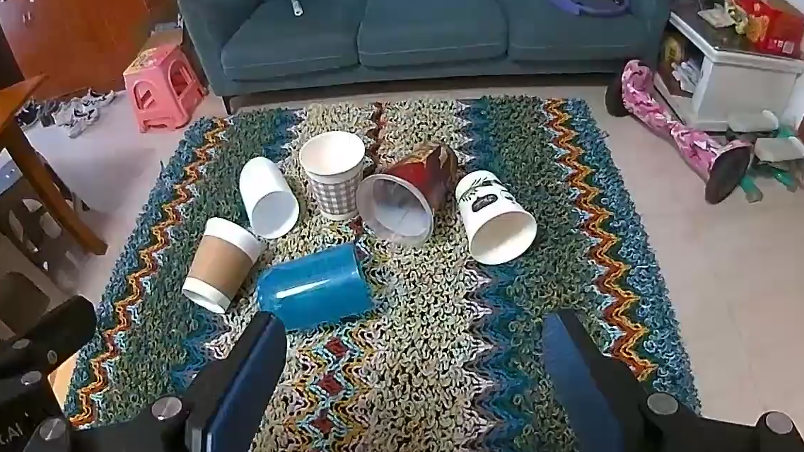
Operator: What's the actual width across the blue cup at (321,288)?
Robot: Approx. 6.3 cm
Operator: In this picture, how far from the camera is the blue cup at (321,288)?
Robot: Approx. 37.9 cm
